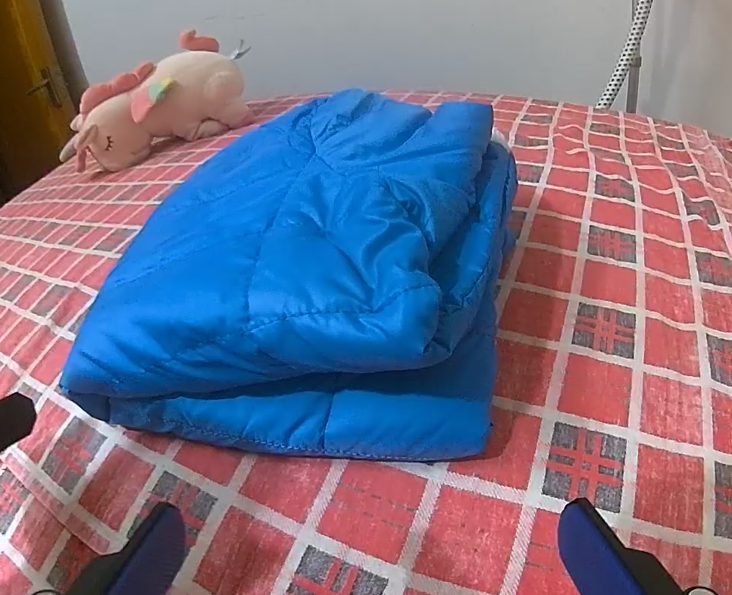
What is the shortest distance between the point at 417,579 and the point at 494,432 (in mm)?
85

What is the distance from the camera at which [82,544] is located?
0.633 feet

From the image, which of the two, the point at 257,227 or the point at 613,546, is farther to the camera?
the point at 257,227

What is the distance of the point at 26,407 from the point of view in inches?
5.77

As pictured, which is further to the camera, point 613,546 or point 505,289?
point 505,289

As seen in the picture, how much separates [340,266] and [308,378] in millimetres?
58

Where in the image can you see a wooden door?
[3, 44]

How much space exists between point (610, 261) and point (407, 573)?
26.6cm

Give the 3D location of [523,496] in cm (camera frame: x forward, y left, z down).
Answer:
(19.4, -7.4, 9.1)

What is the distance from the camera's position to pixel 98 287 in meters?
0.389

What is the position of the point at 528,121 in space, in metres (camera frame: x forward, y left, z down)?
(0.570, -0.214, -0.242)

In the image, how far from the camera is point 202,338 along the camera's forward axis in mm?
182

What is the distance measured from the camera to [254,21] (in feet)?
3.746

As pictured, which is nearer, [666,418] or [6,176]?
[666,418]

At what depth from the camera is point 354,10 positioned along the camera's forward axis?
1.023m

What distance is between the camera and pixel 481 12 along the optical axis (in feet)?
2.965

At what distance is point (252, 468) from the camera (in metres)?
0.225

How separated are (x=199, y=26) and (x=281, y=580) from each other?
1.505 metres
